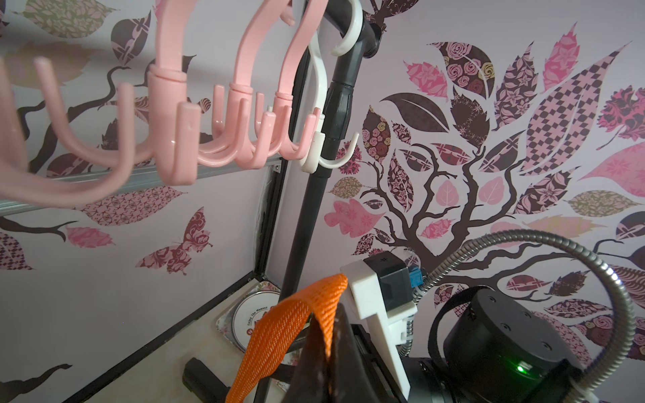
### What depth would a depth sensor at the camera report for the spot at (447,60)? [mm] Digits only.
477

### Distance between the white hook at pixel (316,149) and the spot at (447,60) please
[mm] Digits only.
444

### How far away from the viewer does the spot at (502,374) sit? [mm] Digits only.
158

